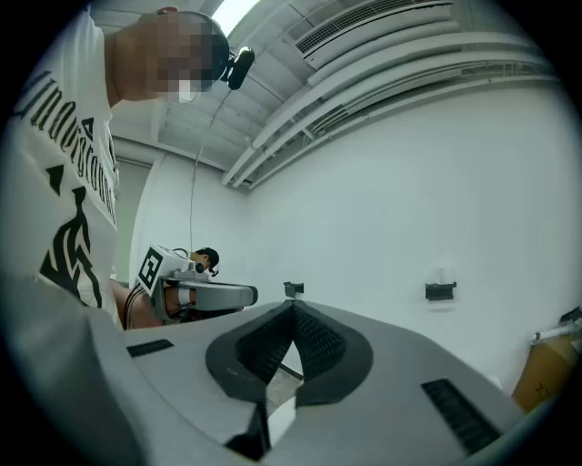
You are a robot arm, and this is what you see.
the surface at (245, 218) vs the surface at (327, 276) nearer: The surface at (327, 276)
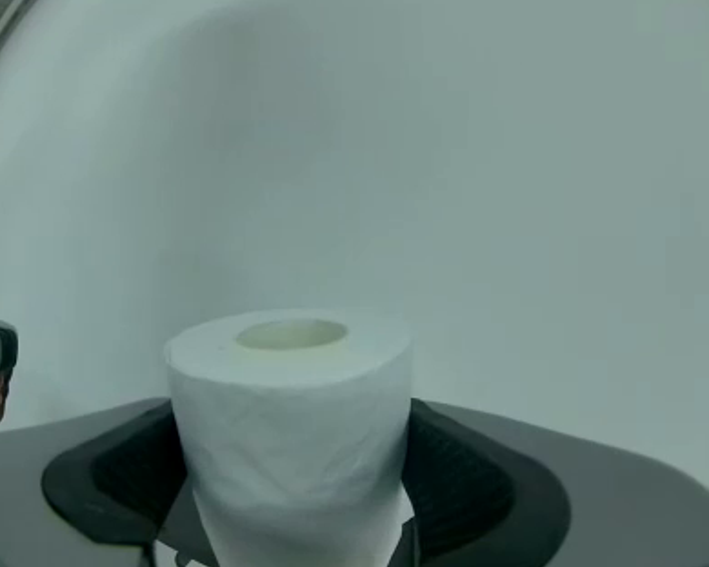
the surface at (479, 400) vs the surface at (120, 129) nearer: The surface at (479, 400)
